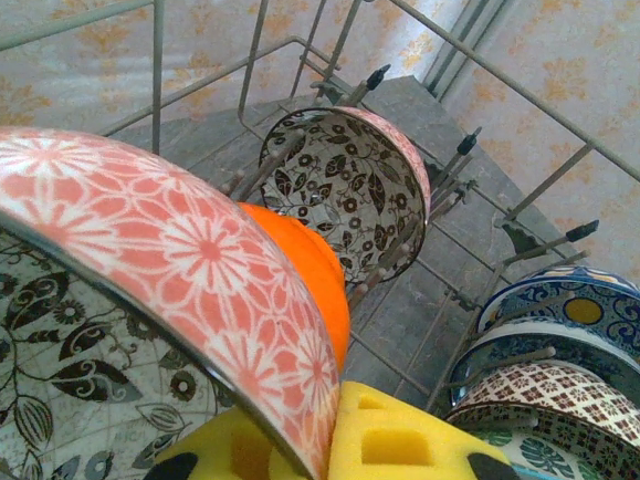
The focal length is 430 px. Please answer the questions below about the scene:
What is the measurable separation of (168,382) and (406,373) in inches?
8.74

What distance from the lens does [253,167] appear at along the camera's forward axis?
0.389 meters

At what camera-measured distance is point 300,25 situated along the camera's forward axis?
1.290ft

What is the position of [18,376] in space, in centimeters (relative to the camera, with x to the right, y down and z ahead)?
(-8.8, 4.0, 12.7)

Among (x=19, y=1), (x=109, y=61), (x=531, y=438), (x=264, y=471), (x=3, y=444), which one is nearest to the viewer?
(x=264, y=471)

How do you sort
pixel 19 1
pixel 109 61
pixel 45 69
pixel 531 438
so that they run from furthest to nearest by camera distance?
pixel 109 61 > pixel 45 69 > pixel 19 1 > pixel 531 438

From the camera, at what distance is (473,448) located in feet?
0.210

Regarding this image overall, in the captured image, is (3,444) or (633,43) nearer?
(3,444)

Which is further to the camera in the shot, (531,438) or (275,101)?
(275,101)

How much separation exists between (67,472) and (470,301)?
0.325 m

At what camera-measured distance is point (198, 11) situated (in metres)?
0.327

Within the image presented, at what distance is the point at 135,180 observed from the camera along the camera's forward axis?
0.068 metres

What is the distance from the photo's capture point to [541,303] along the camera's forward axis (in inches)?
10.70

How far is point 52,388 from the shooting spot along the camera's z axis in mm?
131

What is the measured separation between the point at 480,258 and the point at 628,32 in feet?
0.881

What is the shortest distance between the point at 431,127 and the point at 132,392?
18.02 inches

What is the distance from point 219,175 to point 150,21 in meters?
0.123

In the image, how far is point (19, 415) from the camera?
0.413 ft

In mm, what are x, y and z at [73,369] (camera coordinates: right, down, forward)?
(-76, 40, 134)

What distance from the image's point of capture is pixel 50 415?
0.424ft

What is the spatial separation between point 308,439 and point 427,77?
59.5 centimetres

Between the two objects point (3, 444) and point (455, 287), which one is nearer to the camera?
point (3, 444)

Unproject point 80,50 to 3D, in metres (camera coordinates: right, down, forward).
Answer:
(-0.166, -0.131, 0.301)
